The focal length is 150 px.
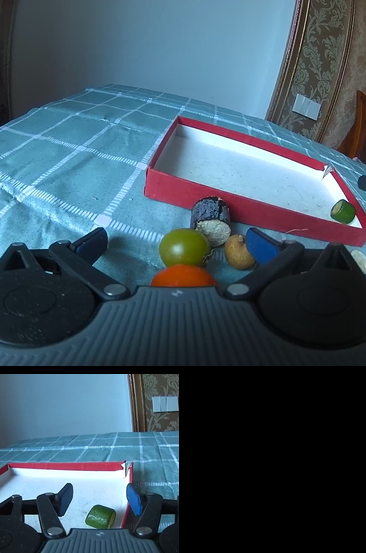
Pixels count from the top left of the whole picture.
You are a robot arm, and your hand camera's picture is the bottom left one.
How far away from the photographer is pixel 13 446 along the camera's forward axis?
2.270 feet

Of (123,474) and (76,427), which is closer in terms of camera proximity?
(123,474)

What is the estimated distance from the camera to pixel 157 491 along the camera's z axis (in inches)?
9.70

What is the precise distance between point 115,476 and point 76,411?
65.4cm

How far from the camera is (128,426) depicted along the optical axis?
868mm

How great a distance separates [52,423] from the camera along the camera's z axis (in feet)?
2.916

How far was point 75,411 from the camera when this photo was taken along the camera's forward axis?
0.854 meters

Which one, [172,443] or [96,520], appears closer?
[96,520]

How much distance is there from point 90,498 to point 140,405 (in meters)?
0.673

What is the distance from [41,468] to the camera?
35.3 cm

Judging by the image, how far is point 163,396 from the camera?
72.6 centimetres

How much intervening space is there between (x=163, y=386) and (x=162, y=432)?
0.366 metres

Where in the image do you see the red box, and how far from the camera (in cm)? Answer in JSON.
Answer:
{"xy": [65, 465], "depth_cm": 33.5}

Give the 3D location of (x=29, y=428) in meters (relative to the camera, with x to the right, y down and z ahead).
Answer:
(-0.392, -0.217, 0.906)

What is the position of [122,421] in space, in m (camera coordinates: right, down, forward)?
(0.192, -0.246, 0.858)

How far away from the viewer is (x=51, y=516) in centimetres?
7.1

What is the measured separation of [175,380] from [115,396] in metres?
0.385

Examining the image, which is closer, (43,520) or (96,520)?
(43,520)
